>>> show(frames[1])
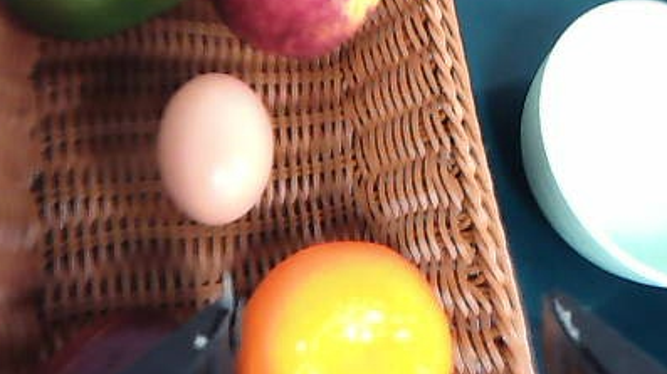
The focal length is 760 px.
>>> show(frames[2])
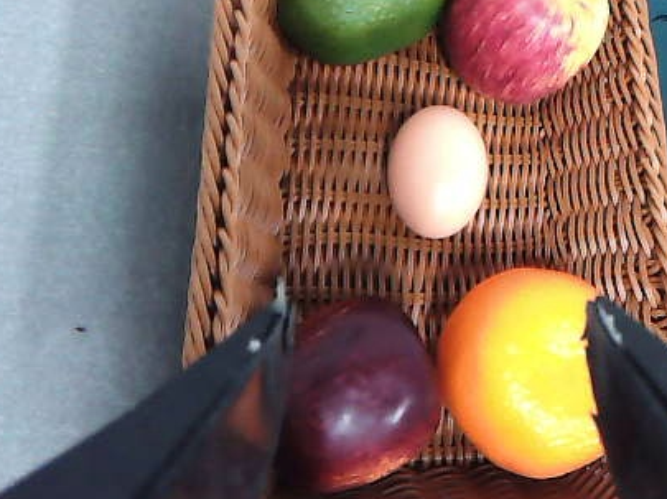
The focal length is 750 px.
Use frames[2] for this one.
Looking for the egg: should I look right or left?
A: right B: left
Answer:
A
